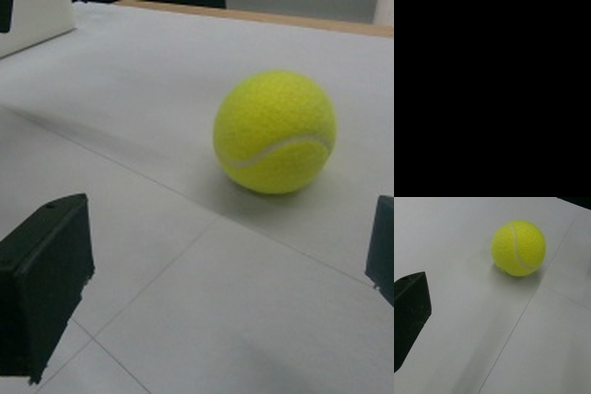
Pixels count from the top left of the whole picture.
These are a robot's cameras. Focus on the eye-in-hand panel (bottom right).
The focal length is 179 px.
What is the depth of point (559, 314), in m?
0.21
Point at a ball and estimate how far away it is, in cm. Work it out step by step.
Pixel: (519, 248)
Edges: (518, 220), (518, 276)
Apparent size = 276 - 220 = 56 px
Real size ≈ 6.3 cm
Distance = focal length · real size / apparent size = 179 · 6.3 / 56 = 20.1 cm
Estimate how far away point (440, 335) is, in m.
0.18
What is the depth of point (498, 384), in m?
0.16
